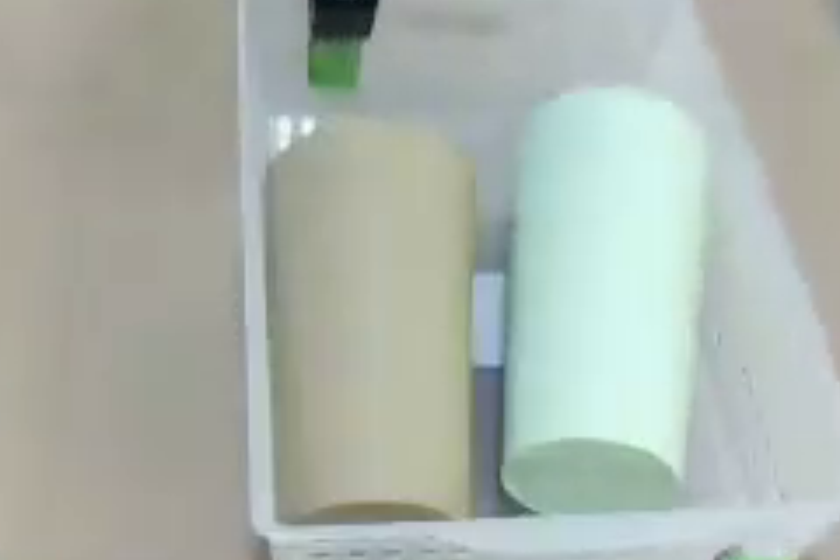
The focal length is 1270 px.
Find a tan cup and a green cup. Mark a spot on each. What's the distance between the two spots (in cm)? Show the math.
Tan cup: at (372, 316), depth ≈ 43.9 cm
Green cup: at (607, 302), depth ≈ 44.7 cm
Difference in the image plane ≈ 8.4 cm
Depth difference = 44.7 - 43.9 = 0.8 cm
Total distance = √(difference in the image plane² + depth difference²) = √(8.4² + 0.8²) = 8.4 cm
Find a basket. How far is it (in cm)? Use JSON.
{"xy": [547, 551], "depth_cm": 39.7}
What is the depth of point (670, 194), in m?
0.472
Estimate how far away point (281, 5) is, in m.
0.578
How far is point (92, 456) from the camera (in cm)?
47.9
